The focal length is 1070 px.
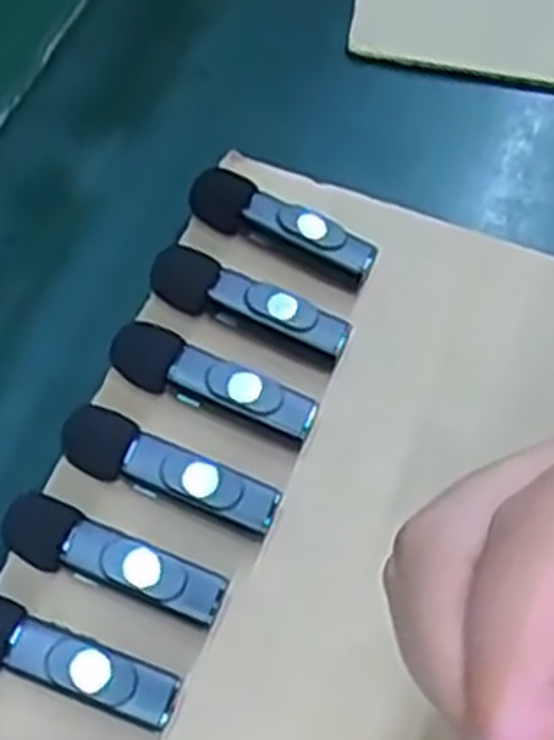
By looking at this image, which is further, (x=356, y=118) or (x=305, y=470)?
(x=356, y=118)

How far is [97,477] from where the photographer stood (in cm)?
30.5

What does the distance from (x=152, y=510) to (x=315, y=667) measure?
6.3 cm

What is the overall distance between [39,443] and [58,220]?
3.57 inches

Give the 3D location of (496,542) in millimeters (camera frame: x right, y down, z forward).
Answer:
(34, 27, 168)

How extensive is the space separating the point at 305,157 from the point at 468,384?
10.4 cm

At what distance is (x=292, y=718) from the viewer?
28.1 centimetres

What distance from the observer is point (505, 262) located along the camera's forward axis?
361 millimetres

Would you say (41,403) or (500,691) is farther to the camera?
(41,403)

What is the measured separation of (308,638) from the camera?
0.293 meters

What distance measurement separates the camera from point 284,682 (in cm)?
28.5

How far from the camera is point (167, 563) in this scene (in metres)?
0.287

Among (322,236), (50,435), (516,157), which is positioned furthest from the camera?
(516,157)

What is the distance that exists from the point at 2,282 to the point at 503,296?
0.542 ft

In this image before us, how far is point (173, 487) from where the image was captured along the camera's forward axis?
0.979 ft

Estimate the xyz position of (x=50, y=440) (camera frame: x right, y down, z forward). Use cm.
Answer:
(-6.6, 2.0, 30.7)

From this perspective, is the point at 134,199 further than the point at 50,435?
Yes

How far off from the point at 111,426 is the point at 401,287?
11.0cm

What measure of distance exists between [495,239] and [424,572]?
205mm

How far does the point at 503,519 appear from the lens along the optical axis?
0.561ft

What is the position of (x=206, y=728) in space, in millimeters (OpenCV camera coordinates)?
(-19, 94, 278)

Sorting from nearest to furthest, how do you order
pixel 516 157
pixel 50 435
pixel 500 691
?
pixel 500 691 < pixel 50 435 < pixel 516 157

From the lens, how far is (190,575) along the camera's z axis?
28.7cm
